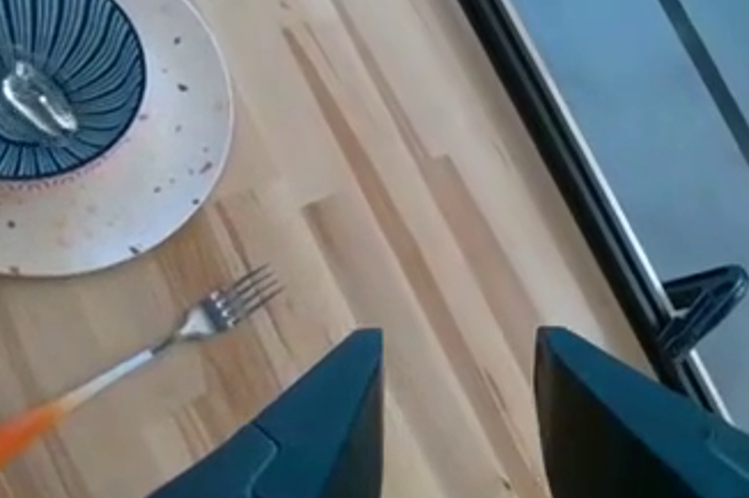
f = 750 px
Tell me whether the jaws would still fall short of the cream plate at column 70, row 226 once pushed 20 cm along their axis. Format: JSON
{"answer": true}

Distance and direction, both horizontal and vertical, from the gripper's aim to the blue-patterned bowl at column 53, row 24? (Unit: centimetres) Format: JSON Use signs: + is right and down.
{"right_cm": -19.4, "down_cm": -2.1}

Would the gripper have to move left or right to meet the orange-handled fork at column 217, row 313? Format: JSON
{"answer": "left"}

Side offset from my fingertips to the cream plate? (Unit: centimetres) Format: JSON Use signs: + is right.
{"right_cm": -18.8}

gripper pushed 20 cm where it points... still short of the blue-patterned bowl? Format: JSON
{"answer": true}

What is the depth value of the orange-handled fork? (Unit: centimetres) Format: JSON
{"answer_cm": 42.5}

